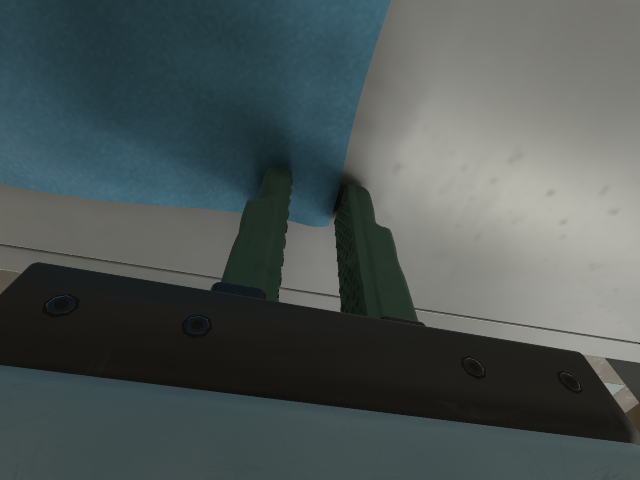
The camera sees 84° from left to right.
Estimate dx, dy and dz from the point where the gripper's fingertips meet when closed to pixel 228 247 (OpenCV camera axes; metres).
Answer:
(-0.041, 0.022, 0.017)

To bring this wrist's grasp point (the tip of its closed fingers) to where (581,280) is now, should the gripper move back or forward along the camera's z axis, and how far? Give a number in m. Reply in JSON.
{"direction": "forward", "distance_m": 0.032}

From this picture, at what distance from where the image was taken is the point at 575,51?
0.121 metres

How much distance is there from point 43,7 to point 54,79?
0.022 metres

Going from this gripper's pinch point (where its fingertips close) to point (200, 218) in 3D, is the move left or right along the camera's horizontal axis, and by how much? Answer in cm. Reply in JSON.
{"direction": "left", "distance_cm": 5.2}

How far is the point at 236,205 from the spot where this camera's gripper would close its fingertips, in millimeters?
34

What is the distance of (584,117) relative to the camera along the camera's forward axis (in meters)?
0.134

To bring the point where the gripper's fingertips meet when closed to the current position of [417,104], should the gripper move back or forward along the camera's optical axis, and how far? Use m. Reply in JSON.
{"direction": "back", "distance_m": 0.021}

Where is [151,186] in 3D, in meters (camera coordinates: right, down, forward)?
(-0.071, -0.022, 0.148)

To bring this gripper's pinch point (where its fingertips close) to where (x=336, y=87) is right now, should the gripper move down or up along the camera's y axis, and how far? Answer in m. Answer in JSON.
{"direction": "up", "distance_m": 0.036}

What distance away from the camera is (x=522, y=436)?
0.184ft

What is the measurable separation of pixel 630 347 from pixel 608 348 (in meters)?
0.013

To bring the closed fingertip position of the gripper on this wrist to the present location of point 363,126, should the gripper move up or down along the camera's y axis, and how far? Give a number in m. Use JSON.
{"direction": "up", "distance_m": 0.025}

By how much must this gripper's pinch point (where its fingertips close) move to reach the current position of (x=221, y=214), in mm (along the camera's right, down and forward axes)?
(-42, 7, 6)

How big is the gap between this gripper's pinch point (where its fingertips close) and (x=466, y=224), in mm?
71

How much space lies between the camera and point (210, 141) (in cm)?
13.7

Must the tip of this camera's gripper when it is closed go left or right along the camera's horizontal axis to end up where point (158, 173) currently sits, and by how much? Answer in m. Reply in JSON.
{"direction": "left", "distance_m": 0.064}

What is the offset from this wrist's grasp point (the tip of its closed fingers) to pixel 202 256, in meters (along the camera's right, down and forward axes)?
(-0.055, 0.026, 0.020)

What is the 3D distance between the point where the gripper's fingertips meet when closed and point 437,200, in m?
0.054

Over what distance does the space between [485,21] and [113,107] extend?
13.3cm
